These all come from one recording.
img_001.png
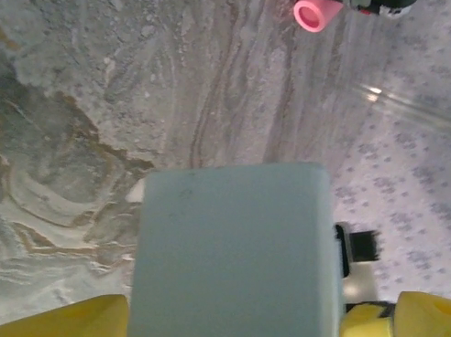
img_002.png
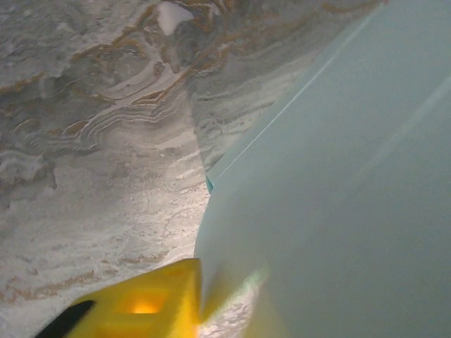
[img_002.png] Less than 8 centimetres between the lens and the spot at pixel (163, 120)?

no

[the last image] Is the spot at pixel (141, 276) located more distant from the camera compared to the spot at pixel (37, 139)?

no

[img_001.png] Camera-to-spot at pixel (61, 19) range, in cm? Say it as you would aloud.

ten centimetres

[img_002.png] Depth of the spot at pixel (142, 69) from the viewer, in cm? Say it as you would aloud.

eighteen centimetres

